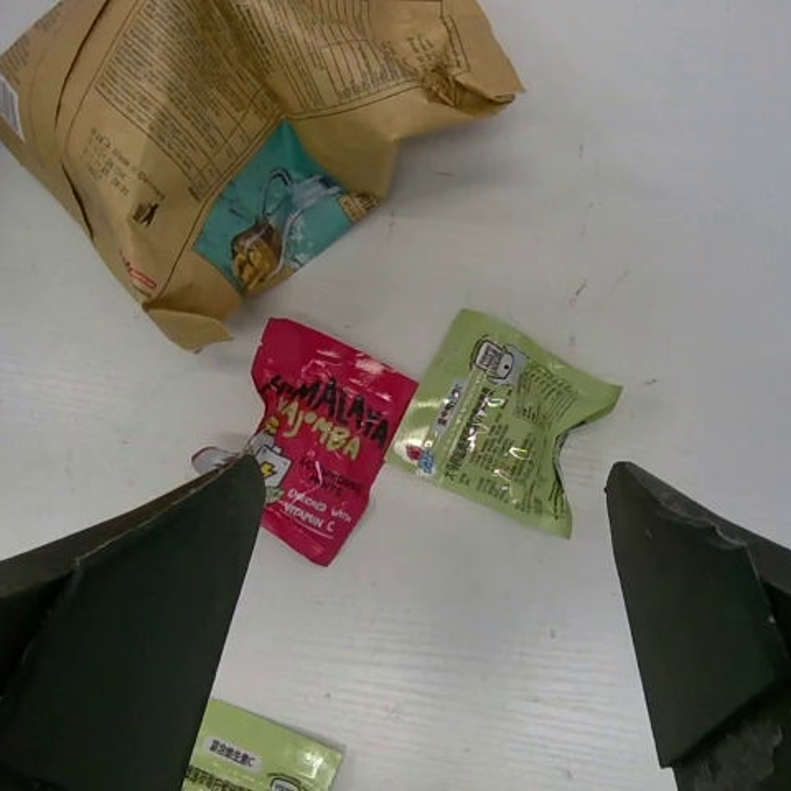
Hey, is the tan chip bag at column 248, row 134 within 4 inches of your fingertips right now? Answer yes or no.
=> No.
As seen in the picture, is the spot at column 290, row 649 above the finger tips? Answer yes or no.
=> No.
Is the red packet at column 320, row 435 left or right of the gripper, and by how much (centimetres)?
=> 6 centimetres left.
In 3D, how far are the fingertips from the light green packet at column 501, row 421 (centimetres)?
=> Approx. 17 centimetres.
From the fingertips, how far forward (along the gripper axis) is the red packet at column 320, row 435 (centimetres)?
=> Approx. 11 centimetres.
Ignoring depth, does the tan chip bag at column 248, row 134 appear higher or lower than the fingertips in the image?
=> Higher.
